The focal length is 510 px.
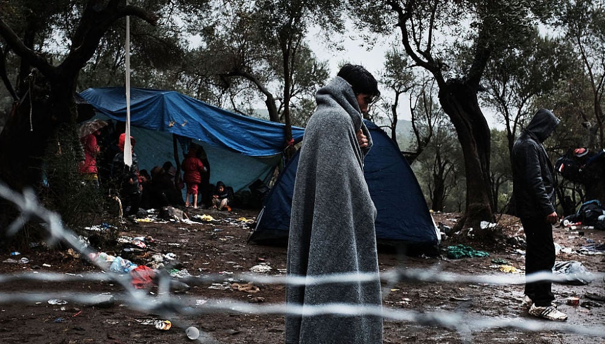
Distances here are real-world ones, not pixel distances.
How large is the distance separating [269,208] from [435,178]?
709 inches

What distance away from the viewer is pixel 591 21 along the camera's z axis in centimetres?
1695

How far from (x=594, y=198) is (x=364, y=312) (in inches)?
535

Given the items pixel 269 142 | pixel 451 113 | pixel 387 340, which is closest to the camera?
pixel 387 340

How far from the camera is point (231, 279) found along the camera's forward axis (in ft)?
18.8

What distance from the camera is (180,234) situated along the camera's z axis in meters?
8.34

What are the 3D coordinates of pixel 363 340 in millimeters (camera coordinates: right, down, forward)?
(262, 722, 2197)

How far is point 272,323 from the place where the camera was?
4.23 meters

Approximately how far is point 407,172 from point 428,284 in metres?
2.36

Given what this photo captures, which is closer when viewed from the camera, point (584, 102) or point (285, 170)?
point (285, 170)

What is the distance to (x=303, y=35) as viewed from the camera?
531 inches

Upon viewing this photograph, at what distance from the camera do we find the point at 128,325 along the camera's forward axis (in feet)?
12.5

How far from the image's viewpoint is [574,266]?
21.8 feet

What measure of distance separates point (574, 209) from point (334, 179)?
17857 mm

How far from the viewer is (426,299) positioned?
542 cm

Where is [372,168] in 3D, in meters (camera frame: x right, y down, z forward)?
(1.11, -0.05, 8.09)

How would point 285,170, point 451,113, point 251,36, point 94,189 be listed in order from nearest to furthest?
point 94,189 → point 285,170 → point 451,113 → point 251,36

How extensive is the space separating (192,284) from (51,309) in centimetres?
154

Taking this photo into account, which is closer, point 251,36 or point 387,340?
point 387,340

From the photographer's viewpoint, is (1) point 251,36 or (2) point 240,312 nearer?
(2) point 240,312

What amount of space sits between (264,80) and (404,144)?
56.1ft

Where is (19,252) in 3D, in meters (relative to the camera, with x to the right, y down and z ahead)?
(-3.09, 0.88, 5.58)

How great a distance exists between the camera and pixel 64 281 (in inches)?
192
